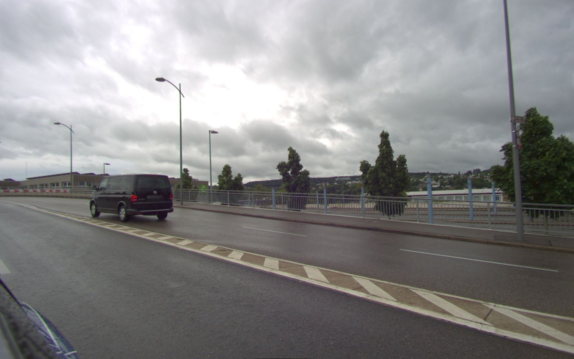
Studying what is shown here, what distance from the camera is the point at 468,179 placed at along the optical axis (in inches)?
1249

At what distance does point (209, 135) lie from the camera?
24.7 meters

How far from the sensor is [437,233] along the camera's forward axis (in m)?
10.1

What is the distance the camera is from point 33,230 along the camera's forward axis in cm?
964

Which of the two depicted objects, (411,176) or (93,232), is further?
(411,176)

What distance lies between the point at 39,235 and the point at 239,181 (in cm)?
1416

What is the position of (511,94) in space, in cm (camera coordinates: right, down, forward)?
(700, -251, 914)

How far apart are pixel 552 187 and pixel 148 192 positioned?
1426 centimetres

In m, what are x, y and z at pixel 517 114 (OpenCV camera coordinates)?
(7.04, -1.86, 8.95)

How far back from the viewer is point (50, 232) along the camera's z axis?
903 centimetres

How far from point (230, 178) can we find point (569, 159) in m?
18.0

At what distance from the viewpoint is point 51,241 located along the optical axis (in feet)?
25.1

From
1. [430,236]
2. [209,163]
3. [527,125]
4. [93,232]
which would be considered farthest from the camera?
[209,163]

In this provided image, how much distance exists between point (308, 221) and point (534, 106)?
9562 millimetres

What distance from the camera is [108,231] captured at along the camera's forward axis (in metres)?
9.29

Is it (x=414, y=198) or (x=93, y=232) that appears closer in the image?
(x=93, y=232)

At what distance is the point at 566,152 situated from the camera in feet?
32.5

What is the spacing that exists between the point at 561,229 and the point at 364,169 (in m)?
7.46

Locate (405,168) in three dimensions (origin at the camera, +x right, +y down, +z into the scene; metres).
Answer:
(5.74, -0.45, 13.98)

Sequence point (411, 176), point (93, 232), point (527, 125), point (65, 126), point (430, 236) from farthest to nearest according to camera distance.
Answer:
1. point (65, 126)
2. point (411, 176)
3. point (527, 125)
4. point (430, 236)
5. point (93, 232)

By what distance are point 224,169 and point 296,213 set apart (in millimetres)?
8879

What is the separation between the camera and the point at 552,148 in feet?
33.6
